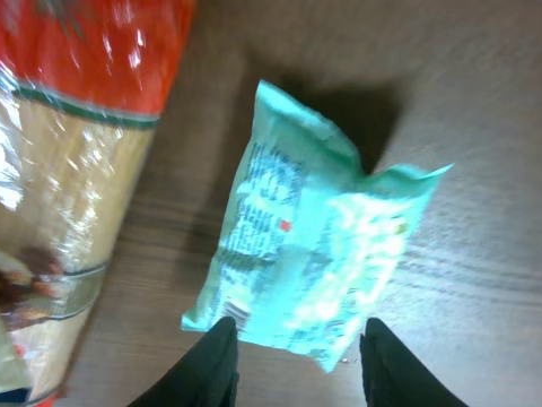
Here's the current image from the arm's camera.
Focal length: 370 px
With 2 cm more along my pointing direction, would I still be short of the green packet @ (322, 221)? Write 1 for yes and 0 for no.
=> 1
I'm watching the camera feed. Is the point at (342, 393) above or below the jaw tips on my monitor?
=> below
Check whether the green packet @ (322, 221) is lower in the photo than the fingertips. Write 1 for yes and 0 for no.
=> 0
